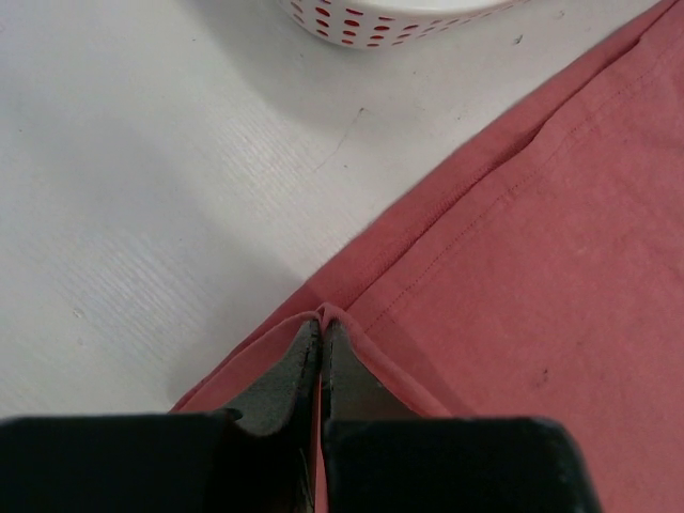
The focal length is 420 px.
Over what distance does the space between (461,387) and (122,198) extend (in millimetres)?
187

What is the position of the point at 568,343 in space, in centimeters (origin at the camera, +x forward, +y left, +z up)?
(22.2, -11.8, -4.5)

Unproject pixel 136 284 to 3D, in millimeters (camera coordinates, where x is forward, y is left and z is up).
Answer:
(189, 97, -11)

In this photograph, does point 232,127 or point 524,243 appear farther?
point 524,243

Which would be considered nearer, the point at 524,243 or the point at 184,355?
the point at 184,355

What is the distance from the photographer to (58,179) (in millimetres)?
182

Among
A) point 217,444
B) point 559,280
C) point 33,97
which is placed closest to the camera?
point 217,444

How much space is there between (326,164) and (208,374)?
0.375 ft

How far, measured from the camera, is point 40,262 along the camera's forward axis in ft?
0.599

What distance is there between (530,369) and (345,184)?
137 millimetres

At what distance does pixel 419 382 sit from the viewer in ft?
0.689

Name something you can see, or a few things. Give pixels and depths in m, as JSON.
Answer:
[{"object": "white basket", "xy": [385, 16], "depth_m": 0.127}]

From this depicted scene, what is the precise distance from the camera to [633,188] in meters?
0.225

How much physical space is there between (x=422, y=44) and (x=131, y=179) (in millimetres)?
153

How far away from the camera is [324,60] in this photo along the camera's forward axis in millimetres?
198

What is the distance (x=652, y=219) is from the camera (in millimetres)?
228

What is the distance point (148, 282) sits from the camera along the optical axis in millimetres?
190

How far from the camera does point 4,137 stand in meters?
0.179
